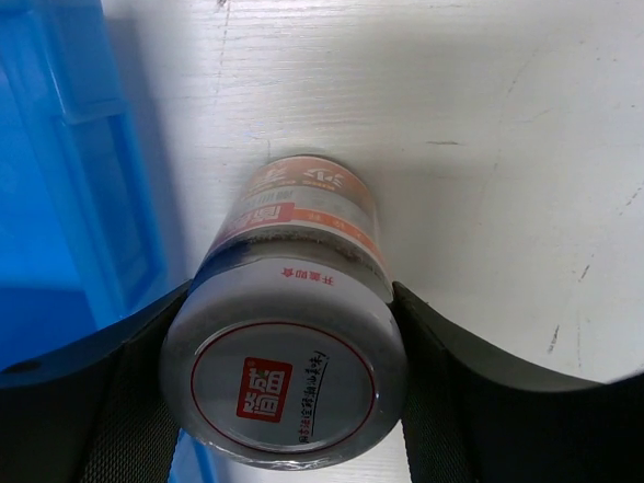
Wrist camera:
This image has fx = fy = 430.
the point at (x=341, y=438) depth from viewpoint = 0.104 m.
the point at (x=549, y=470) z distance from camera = 0.029 m.
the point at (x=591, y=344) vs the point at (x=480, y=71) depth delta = 0.049 m.
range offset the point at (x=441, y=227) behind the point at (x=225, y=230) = 0.055 m.
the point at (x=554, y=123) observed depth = 0.157 m.
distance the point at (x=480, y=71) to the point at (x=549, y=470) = 0.150 m.
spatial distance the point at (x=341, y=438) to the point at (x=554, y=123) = 0.133 m.
